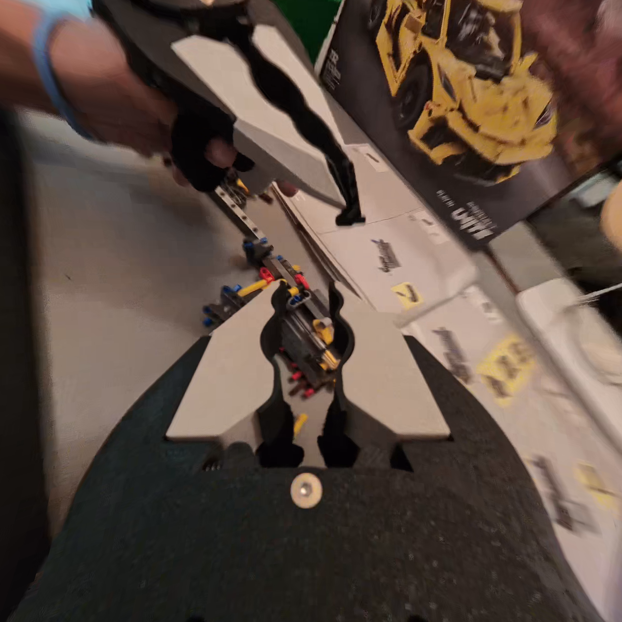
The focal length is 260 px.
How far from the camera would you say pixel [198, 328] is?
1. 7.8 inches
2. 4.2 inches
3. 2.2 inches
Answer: 1
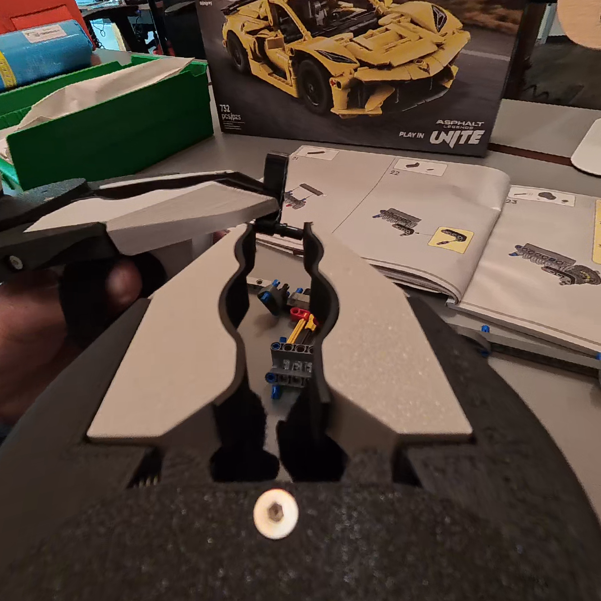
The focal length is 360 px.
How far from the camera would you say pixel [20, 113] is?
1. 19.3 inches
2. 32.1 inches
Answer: 1
